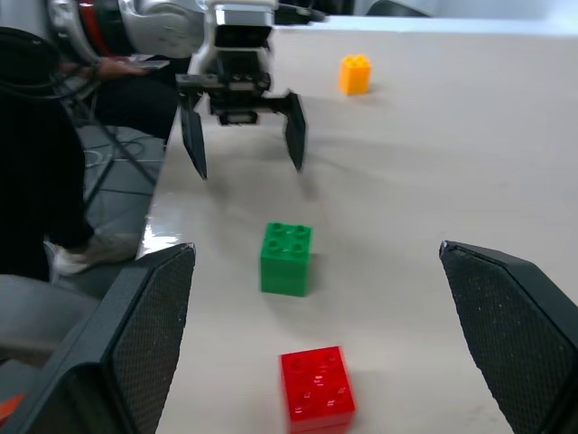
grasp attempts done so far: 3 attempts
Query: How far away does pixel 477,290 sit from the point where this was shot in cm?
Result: 8.4 cm.
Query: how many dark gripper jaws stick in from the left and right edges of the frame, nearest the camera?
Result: There are two.
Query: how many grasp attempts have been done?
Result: 3 attempts
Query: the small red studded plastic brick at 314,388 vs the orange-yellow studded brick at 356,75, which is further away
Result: The orange-yellow studded brick.
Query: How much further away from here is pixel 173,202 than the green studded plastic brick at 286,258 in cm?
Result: 8.9 cm.
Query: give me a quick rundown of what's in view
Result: A pale tabletop with red, green and orange-yellow studded bricks spread out on it. Another robot arm with an open gripper reaches in at the upper left, and someone in dark clothing is partly visible beside the table.
